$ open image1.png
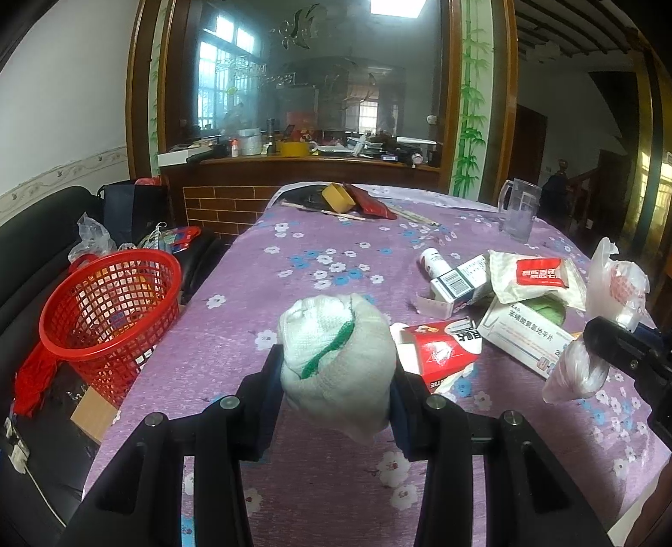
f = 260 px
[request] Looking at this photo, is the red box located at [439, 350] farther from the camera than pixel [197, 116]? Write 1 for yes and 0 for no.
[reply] 0
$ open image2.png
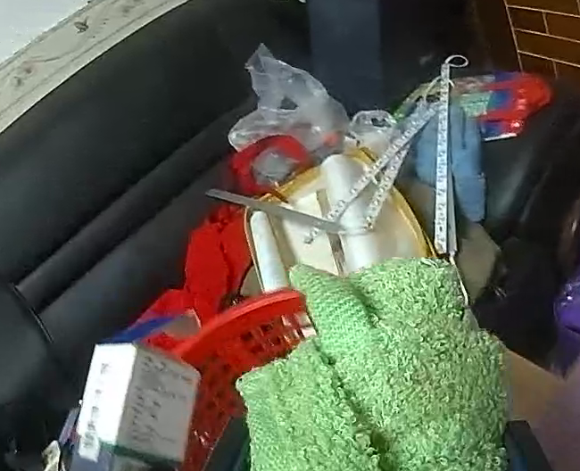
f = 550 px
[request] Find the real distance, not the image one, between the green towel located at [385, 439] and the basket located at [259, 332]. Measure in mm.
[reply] roughly 255 millimetres
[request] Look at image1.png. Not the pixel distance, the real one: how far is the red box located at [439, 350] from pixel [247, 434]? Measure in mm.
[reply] Straight line: 172 millimetres.
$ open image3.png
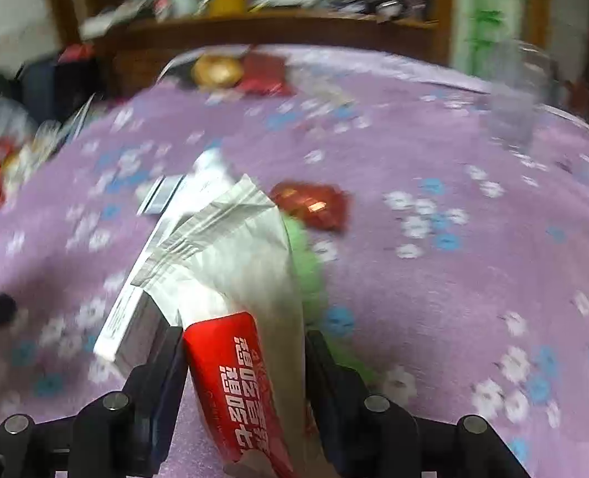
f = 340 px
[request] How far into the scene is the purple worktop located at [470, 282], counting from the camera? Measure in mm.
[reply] Its depth is about 243 millimetres.
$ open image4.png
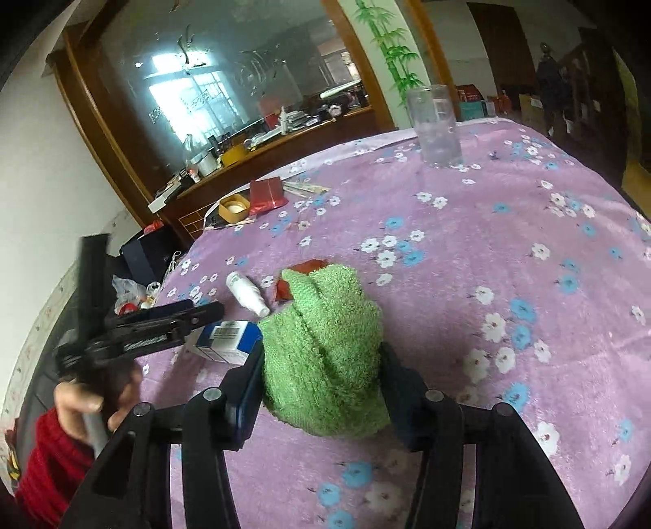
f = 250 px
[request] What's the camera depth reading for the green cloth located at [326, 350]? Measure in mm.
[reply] It's roughly 103 millimetres from the lens.
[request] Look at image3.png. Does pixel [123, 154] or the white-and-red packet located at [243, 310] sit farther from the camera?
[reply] Pixel [123, 154].
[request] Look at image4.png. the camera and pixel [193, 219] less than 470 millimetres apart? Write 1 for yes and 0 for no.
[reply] 0
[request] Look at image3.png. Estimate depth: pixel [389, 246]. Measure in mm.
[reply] Roughly 270 millimetres.
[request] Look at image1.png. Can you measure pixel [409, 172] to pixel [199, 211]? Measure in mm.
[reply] It comes to 894 millimetres.
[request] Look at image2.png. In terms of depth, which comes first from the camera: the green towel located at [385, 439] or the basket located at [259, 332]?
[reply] I'd say the green towel.
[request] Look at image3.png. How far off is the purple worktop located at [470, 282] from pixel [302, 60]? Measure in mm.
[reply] 544 millimetres or so.
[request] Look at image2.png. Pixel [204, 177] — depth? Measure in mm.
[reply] The camera is 1091 millimetres from pixel [204, 177].
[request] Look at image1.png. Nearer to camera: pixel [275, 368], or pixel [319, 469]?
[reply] Going with pixel [275, 368].
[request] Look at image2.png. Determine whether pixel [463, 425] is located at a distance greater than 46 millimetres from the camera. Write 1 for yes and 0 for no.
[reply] 1
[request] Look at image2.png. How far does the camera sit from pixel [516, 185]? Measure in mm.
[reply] Close to 815 millimetres.
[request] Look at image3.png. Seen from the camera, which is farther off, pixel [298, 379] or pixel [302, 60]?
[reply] It's pixel [302, 60].
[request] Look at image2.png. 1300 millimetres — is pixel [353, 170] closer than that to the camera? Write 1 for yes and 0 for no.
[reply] 1
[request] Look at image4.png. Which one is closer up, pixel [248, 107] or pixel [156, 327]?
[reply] Pretty sure it's pixel [156, 327].
